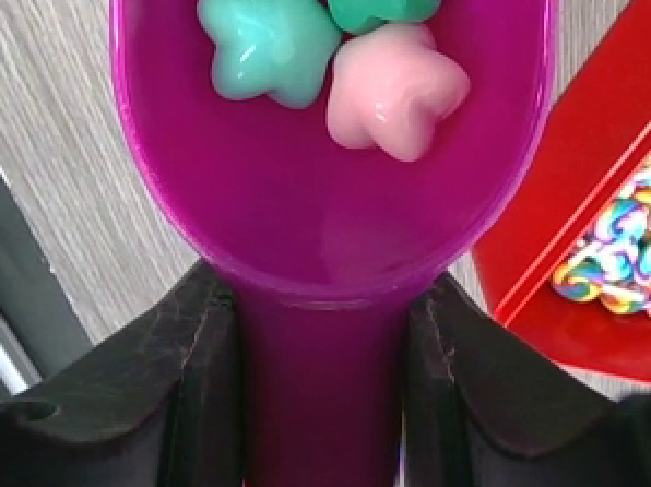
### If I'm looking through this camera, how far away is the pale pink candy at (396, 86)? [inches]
5.0 inches.

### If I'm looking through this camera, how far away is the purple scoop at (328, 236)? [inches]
4.6 inches.

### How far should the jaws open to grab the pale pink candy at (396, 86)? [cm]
It measures about 2.0 centimeters.

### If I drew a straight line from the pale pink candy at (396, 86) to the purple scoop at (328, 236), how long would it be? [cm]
~2.5 centimeters

